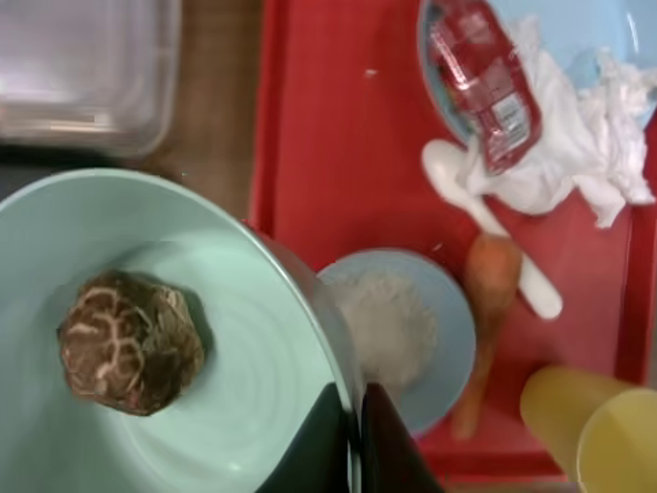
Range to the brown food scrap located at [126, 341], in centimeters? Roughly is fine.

13cm

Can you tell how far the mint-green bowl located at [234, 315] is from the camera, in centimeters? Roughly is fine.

14cm

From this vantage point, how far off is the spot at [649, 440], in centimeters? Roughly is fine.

25cm

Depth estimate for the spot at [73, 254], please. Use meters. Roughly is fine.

0.13m

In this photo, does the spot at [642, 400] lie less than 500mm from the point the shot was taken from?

yes

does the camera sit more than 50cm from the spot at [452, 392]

no

